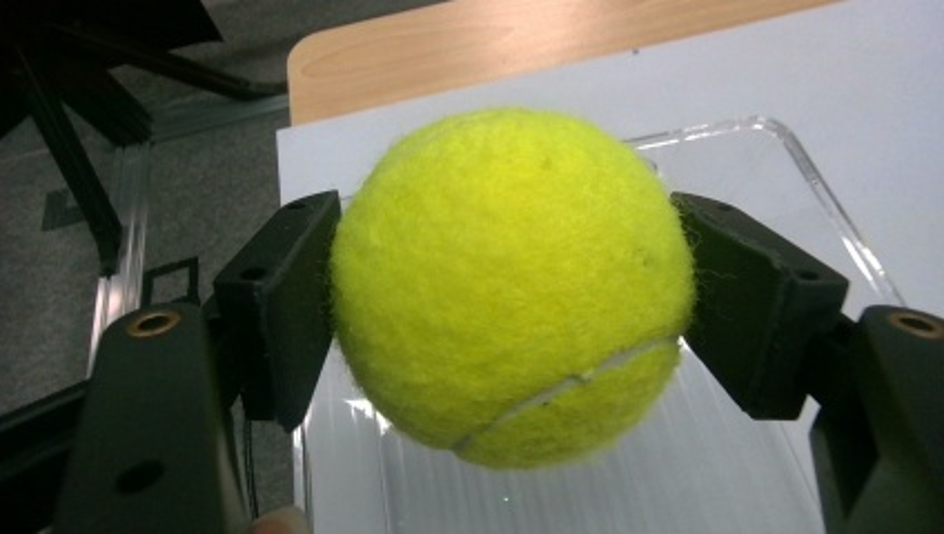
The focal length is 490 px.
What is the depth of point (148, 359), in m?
0.066
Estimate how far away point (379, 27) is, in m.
0.328
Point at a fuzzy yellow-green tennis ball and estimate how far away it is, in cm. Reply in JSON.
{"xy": [513, 283], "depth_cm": 7.6}
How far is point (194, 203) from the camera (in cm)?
109.8
